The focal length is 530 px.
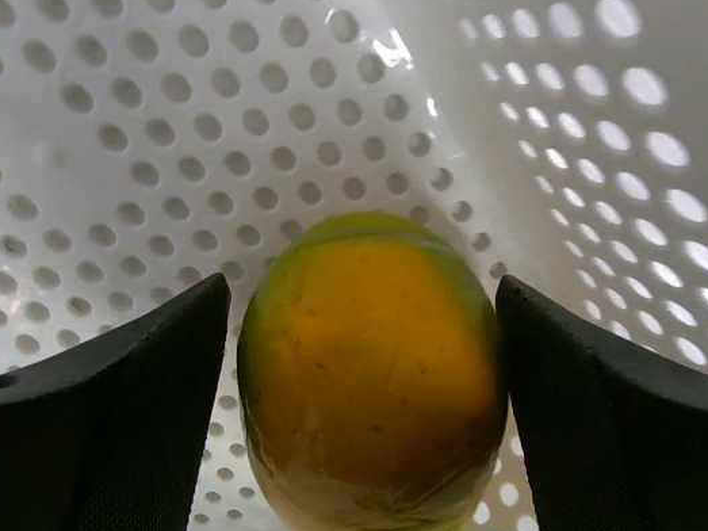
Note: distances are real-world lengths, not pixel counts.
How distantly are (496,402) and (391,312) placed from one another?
3.0cm

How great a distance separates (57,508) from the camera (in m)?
0.067

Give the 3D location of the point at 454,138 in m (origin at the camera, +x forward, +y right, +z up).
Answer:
(0.142, 0.027, 0.035)

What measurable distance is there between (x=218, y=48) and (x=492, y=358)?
97mm

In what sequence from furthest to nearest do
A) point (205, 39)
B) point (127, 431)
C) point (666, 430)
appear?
point (205, 39) → point (127, 431) → point (666, 430)

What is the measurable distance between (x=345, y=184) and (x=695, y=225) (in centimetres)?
8.5

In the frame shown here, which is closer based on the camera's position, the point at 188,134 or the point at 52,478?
the point at 52,478

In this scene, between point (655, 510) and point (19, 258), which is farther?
point (19, 258)

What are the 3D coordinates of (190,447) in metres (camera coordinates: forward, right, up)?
(0.112, -0.035, -0.039)

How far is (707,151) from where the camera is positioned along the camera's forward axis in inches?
3.03

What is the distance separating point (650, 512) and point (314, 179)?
0.106m

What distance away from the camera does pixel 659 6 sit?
0.068 metres

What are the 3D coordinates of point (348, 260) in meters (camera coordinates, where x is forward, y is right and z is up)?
(0.112, -0.002, 0.001)

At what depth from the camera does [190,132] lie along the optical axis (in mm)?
134

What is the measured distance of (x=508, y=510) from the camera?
0.545ft

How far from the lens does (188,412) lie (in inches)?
4.34

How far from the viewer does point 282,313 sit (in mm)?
110

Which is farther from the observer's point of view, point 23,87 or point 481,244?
point 481,244

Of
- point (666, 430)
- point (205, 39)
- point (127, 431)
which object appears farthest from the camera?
point (205, 39)

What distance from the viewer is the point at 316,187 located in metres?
0.144

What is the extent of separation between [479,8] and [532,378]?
78 millimetres

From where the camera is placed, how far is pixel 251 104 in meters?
0.132

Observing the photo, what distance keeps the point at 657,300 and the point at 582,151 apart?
4.0 cm
